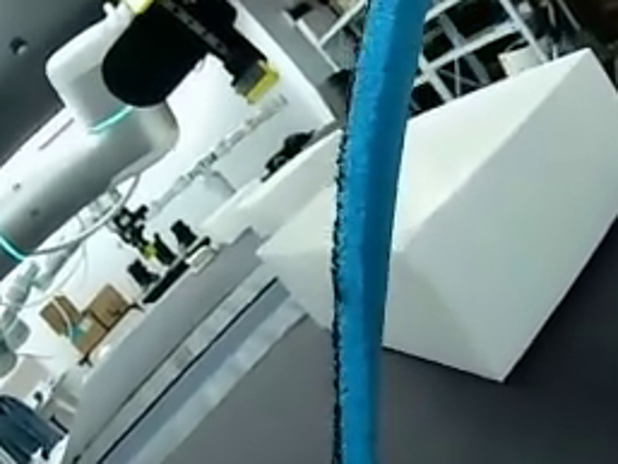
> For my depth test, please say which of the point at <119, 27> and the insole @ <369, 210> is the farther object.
The point at <119, 27>.
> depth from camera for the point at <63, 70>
0.472 meters.
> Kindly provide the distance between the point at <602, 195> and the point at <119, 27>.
0.491 meters.
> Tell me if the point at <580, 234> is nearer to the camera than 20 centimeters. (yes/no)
No.
